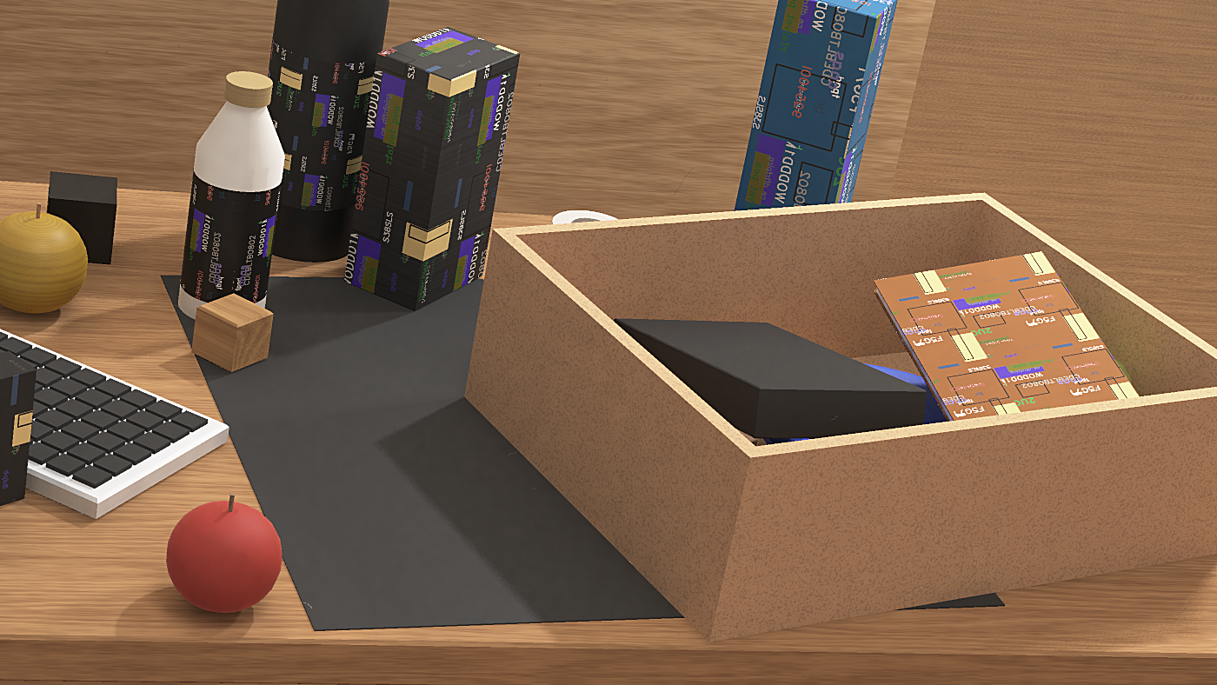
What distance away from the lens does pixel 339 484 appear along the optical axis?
162.7 centimetres

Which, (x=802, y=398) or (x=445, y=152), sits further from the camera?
(x=445, y=152)

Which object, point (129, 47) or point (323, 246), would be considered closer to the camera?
point (323, 246)

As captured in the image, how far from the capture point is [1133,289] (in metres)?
4.606

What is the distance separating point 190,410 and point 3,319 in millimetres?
175

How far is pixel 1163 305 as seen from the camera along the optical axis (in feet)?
14.970

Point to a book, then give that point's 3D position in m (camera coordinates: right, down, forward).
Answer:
(1000, 338), at (0.251, -0.003, 1.738)

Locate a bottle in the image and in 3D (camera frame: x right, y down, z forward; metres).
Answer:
[233, 199], at (-0.242, -0.092, 1.752)

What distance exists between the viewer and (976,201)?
1.903 meters

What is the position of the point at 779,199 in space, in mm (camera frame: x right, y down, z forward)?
(127, -106, 2018)

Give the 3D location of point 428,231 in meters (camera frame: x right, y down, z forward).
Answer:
(-0.122, -0.075, 1.837)

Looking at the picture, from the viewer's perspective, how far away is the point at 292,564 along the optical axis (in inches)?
60.45

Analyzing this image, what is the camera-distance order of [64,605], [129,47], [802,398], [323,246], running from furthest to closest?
[129,47], [323,246], [802,398], [64,605]

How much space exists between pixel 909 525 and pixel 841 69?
1.610 ft

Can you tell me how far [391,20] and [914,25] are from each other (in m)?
0.451

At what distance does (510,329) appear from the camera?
5.580 feet

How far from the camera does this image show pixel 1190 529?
171.9 centimetres

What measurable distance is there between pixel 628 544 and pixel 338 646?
209 mm

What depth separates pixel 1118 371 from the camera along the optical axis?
5.597 feet
